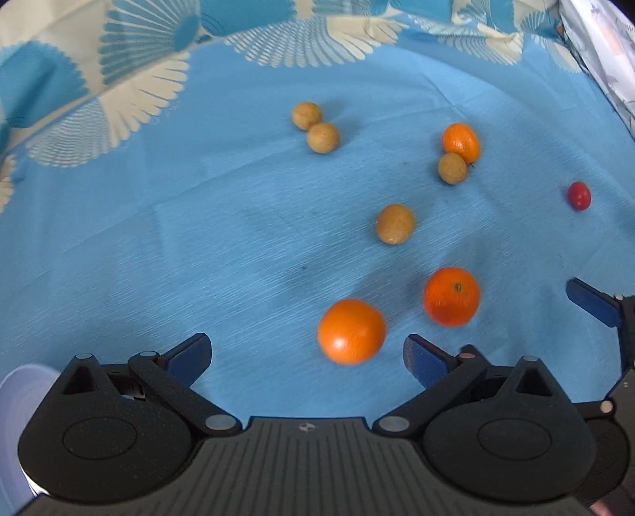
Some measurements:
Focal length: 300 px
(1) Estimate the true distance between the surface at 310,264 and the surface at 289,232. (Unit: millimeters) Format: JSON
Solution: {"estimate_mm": 28}
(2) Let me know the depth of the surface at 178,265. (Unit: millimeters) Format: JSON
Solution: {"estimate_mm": 196}
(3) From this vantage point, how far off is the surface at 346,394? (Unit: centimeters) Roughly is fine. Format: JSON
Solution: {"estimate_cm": 16}
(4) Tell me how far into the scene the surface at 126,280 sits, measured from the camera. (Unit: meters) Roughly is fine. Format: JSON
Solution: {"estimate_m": 0.19}
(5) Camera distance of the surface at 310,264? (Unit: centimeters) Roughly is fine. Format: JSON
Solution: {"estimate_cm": 20}
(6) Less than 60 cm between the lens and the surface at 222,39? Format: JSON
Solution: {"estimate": true}
